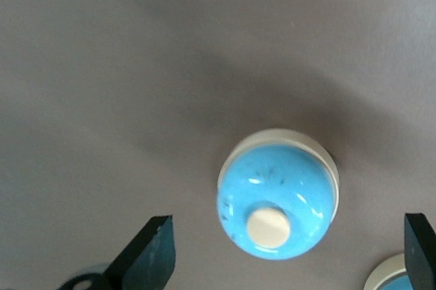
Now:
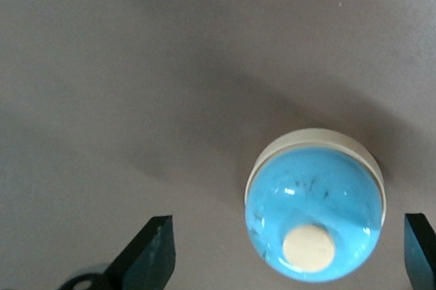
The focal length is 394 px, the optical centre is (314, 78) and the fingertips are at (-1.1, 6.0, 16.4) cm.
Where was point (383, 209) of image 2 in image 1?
[336, 196]
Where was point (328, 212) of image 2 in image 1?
[284, 197]
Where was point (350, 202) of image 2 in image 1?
[304, 189]
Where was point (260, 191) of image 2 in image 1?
[228, 182]
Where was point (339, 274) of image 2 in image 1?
[295, 250]
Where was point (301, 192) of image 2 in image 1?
[261, 181]
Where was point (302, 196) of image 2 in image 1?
[262, 184]
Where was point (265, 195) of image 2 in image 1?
[232, 185]
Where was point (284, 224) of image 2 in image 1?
[247, 208]
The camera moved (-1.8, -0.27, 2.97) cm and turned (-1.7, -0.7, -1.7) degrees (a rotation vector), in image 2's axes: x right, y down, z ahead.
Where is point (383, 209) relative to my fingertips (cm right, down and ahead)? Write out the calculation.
In image 1: (336, 196)
Lens distortion: small
Without the rotation = (336, 196) rotated by (1.7, 0.7, 1.7) degrees = (337, 184)
Parallax in x = 337 − 383 = -46 px
Pixels from centre = 337 − 314 = 23 px
Depth = (focal length × move right − pixels from centre × move ahead) / parallax = (394 × (-1.8) − 23 × 2.97) / (-46) = (-709.2 − 68.31) / (-46) = -777.51 / (-46) = 16.9 cm
Right of the camera = (x − centre x) × depth / focal length = (383 − 314) × 16.9 / 394 = 3.0 cm
Down from the camera = (y − centre y) × depth / focal length = (209 − 78) × 16.9 / 394 = 5.6 cm
Offset = (right, down, depth) − fingertips = (3.0, 5.6, 16.9) − (-1.1, 6.0, 16.4) = (4.1, -0.4, 0.5) cm
Is that point where the fingertips would close? maybe
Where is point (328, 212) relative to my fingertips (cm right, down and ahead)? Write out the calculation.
In image 1: (284, 197)
Lens distortion: small
Without the rotation = (284, 197) rotated by (1.7, 0.7, 1.7) degrees = (286, 183)
Parallax in x = 286 − 328 = -42 px
Pixels from centre = 286 − 314 = -28 px
Depth = (focal length × move right − pixels from centre × move ahead) / parallax = (394 × (-1.8) − (-28) × 2.97) / (-42) = (-709.2 − (-83.16)) / (-42) = -626.04 / (-42) = 14.9 cm
Right of the camera = (x − centre x) × depth / focal length = (328 − 314) × 14.9 / 394 = 0.5 cm
Down from the camera = (y − centre y) × depth / focal length = (212 − 78) × 14.9 / 394 = 5.1 cm
Offset = (right, down, depth) − fingertips = (0.5, 5.1, 14.9) − (-1.1, 6.0, 16.4) = (1.6, -0.9, -1.5) cm
Is that point where the fingertips would close? maybe
